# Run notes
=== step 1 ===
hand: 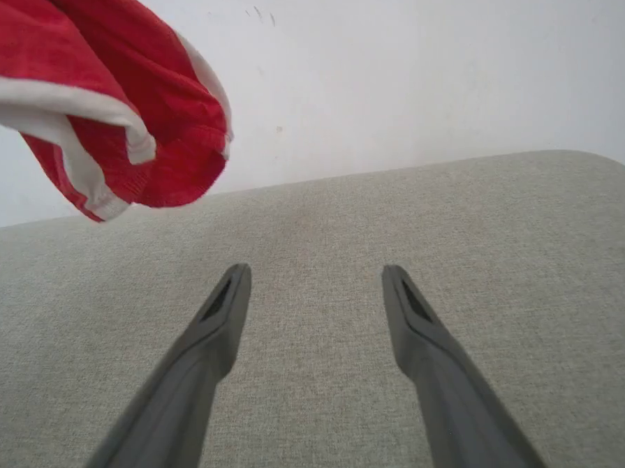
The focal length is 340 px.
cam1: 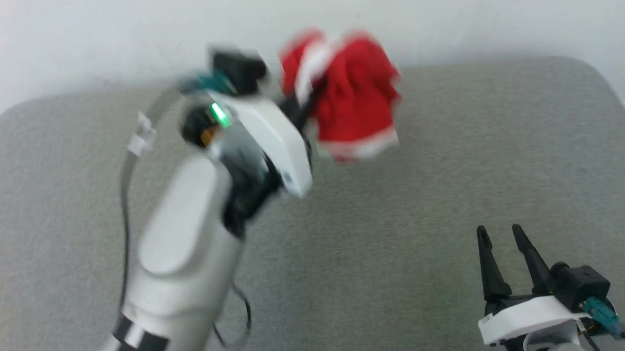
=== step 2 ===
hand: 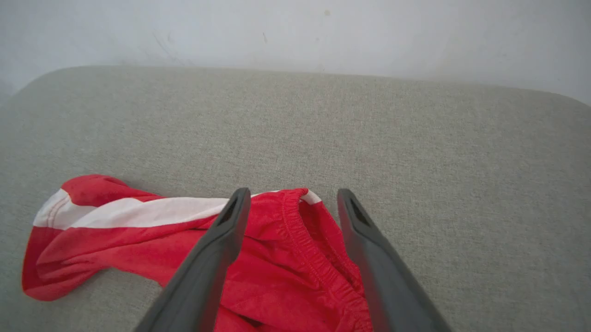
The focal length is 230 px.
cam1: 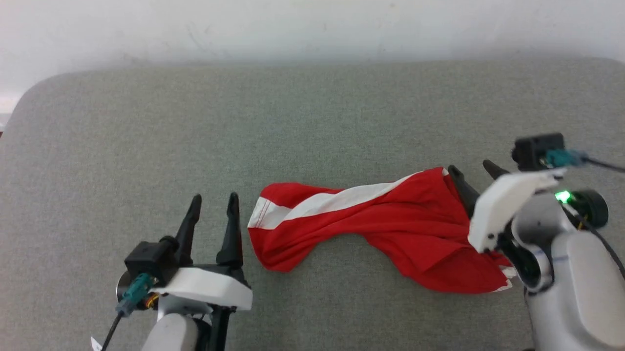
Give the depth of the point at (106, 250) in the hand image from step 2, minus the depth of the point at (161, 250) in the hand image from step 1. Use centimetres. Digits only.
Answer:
-15.0
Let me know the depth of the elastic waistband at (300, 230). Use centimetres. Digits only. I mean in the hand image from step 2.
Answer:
18.2
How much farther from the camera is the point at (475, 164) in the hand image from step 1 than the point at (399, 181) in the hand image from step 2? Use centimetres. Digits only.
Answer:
19.9
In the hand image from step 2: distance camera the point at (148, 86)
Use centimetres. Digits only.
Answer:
38.0
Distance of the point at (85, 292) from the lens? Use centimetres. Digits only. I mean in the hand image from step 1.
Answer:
30.4
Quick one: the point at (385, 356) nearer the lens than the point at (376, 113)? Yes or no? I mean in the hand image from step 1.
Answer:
yes
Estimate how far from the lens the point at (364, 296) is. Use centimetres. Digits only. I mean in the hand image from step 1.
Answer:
24.9
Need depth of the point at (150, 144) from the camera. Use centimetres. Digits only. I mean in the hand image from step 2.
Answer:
29.0
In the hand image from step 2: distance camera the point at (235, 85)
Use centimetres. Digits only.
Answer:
36.5
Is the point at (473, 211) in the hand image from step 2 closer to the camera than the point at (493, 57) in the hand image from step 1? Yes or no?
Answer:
yes
